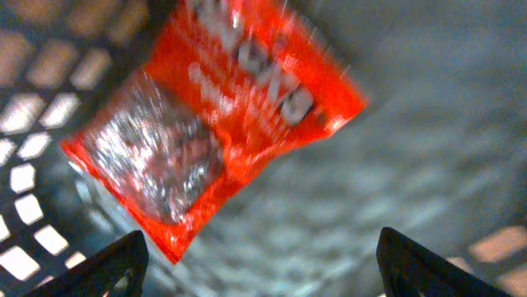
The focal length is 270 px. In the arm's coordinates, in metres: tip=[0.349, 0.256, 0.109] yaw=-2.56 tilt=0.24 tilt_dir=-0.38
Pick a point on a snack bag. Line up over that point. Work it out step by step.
Snack bag: pixel (240, 93)
Spot straight below the gripper: (280, 166)
Error right in the picture ≈ -0.019 m
Error up in the picture ≈ 0.049 m
Picture right, in the arm's axes = (cos(yaw), sin(yaw)) = (cos(-2.56), sin(-2.56)) = (-0.836, -0.549)
Picture up, in the arm's axes = (-sin(yaw), cos(yaw)) = (0.549, -0.836)
Move = error right × picture right + error up × picture up = -0.019 × (-0.836, -0.549) + 0.049 × (0.549, -0.836) = (0.043, -0.031) m
Target = tip + move = (0.349, 0.256) + (0.043, -0.031) = (0.392, 0.225) m
Distance to move = √(0.043² + (-0.031)²) = 0.053 m
Lined up before moving (within 0.02 m)? 0.053 ≥ 0.02, so no
